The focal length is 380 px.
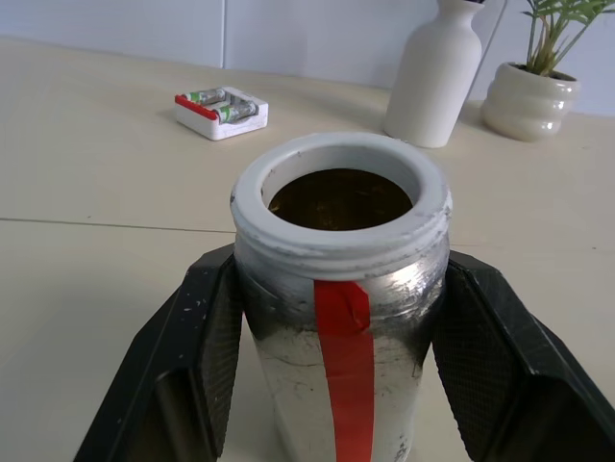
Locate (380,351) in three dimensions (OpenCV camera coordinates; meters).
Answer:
(0.013, 0.022, 0.069)

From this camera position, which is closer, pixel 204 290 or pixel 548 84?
pixel 204 290

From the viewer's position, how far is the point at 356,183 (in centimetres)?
8.8

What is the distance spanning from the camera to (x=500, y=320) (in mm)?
62

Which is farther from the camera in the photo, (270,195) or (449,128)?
(449,128)

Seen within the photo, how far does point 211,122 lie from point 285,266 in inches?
12.91

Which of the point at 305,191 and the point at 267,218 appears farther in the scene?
the point at 305,191

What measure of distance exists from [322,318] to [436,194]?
0.099ft

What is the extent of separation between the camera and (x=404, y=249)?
0.06 meters

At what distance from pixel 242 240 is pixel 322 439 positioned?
0.05 metres

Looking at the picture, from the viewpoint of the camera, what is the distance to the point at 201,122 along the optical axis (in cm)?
36.9

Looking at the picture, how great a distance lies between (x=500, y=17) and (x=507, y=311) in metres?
0.66

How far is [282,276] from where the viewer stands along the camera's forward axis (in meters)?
0.07

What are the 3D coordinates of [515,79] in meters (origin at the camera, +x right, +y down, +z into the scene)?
(0.268, -0.197, 0.485)

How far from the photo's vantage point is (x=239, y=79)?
56.1 cm

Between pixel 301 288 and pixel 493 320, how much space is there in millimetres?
32

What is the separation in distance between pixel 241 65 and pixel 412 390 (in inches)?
24.02

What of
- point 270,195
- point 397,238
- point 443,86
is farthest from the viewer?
point 443,86

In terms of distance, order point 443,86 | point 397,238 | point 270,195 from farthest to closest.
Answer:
point 443,86 > point 270,195 > point 397,238

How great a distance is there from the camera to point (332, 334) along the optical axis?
2.61 inches

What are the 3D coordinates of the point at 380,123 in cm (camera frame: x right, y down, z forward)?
(9.3, -13.9, 48.6)

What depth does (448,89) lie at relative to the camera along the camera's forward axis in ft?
1.32

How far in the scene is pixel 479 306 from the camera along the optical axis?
6.6 cm
